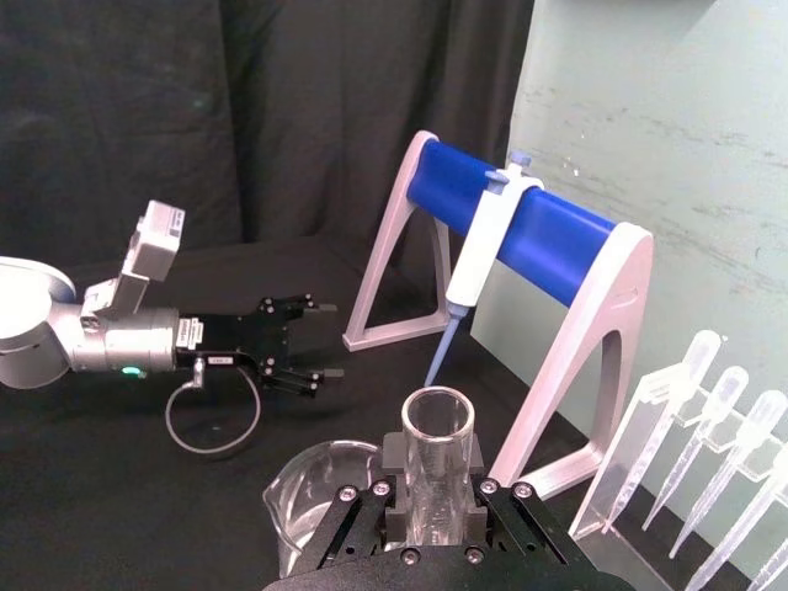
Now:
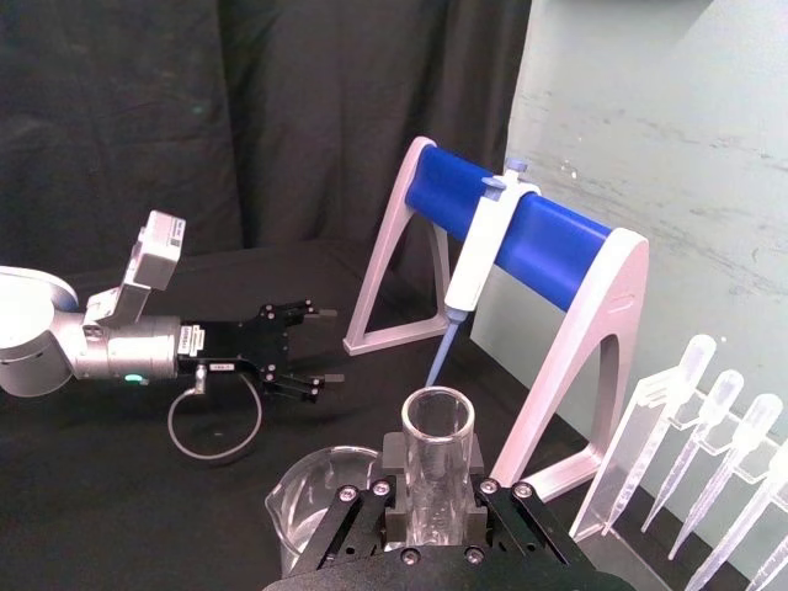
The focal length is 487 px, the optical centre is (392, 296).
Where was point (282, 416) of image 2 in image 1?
[281, 411]
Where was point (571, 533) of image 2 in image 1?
[571, 532]
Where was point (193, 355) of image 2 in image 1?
[192, 348]
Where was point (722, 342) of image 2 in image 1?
[723, 341]
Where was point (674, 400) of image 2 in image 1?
[677, 397]
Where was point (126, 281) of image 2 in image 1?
[124, 271]
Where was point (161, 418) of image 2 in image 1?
[159, 411]
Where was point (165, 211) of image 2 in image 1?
[164, 201]
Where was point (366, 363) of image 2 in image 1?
[366, 359]
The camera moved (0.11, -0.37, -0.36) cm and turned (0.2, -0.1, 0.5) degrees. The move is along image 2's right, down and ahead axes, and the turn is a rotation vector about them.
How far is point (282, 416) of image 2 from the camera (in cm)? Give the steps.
In image 1: (281, 411)
Lens distortion: small
With the camera's turn undone = (281, 411) rotated by (-0.2, 0.1, -0.5) degrees = (283, 414)
Disparity in y = 414 - 416 = -2 px, too small to triangulate
Depth ≈ 52.9 cm
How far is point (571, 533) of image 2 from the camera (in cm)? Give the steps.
In image 1: (571, 532)
Lens distortion: small
With the camera's turn undone = (571, 532) rotated by (-0.2, 0.1, -0.5) degrees = (574, 533)
Disparity in x = 574 - 571 = 3 px, too small to triangulate
Depth ≈ 41.7 cm
